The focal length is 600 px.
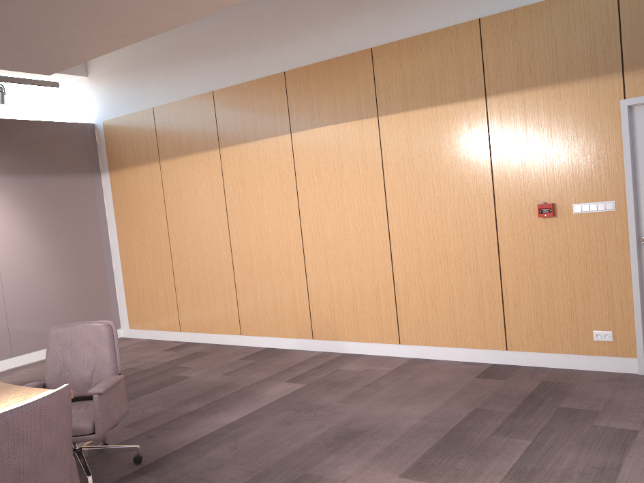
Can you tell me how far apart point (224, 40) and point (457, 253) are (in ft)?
11.9

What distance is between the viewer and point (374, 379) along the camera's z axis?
535 cm

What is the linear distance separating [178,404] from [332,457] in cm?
195

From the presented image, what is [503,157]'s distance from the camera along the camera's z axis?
17.0 ft

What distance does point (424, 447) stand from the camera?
3800 millimetres

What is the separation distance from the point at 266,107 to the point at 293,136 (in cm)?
49

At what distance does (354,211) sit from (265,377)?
1.86m

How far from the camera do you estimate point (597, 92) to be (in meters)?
4.70

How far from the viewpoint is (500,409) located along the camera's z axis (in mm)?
4306

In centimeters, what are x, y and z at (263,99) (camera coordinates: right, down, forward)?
(-64, -157, 667)

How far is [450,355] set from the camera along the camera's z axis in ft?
18.7

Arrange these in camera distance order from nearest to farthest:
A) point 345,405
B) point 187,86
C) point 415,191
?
point 345,405, point 415,191, point 187,86

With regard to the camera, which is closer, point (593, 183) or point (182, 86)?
point (593, 183)

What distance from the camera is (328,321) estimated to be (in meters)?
6.49

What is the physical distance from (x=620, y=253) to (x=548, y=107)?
4.28 feet

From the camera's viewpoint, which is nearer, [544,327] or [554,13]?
[554,13]

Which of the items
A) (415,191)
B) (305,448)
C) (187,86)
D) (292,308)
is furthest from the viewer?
(187,86)

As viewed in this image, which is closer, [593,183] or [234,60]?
[593,183]

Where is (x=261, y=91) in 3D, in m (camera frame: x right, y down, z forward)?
(-0.67, -1.65, 6.68)

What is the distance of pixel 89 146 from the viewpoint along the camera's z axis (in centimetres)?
842

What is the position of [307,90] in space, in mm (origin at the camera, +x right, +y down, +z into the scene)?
(-156, -1569, 6318)

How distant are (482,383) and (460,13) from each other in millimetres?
3180

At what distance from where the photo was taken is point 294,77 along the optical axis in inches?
252
